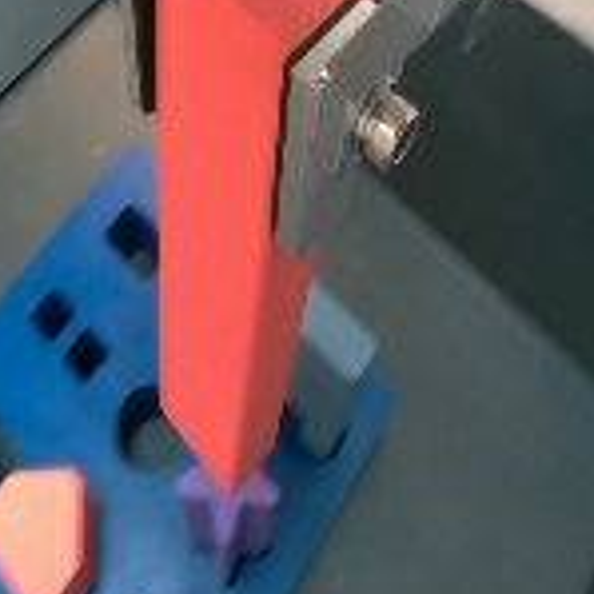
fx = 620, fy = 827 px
(1) What's the depth to the spot at (x=352, y=456)?
Solution: Approximately 38.2 cm.
(2) Out of the spot at (x=133, y=392) and the spot at (x=53, y=69), which is closer in?
Solution: The nearer one is the spot at (x=133, y=392).
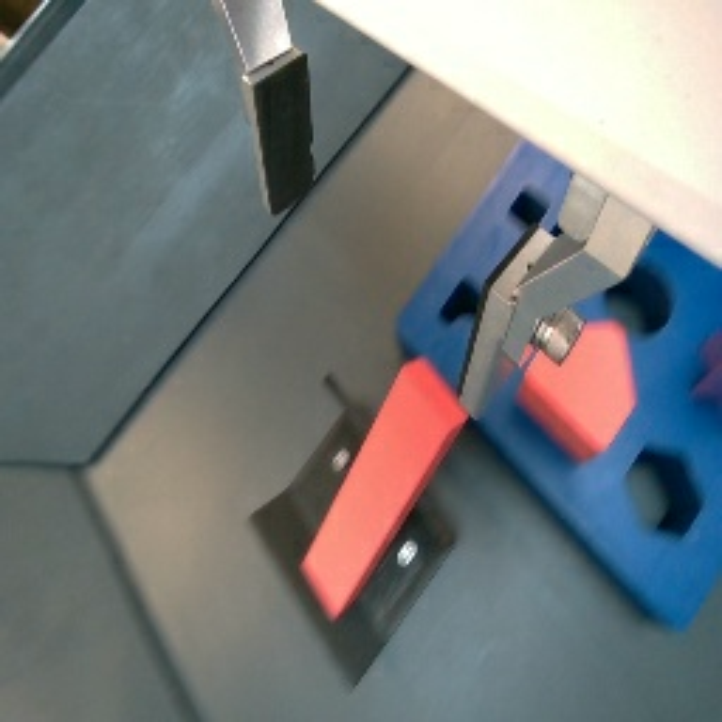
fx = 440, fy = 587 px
(3) What's the depth to the spot at (x=181, y=582)?
Solution: Approximately 37.8 cm.
(4) Out of the spot at (x=568, y=559) and the spot at (x=83, y=531), which is closer in?
Solution: The nearer one is the spot at (x=568, y=559).
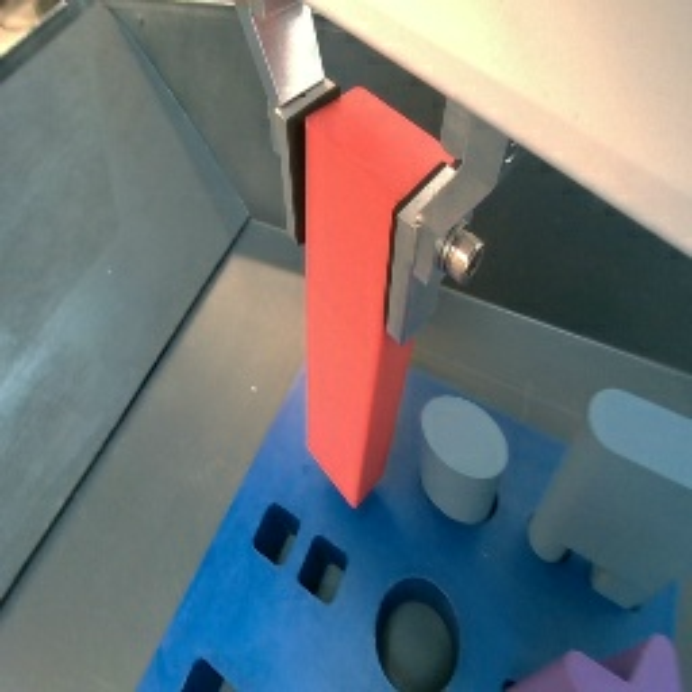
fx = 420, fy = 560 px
(5) What's the depth to the spot at (x=485, y=66)?
Solution: Approximately 7.3 cm.
(6) Out of the spot at (x=217, y=601) and the spot at (x=385, y=268), which is closer in?
Solution: The nearer one is the spot at (x=385, y=268).
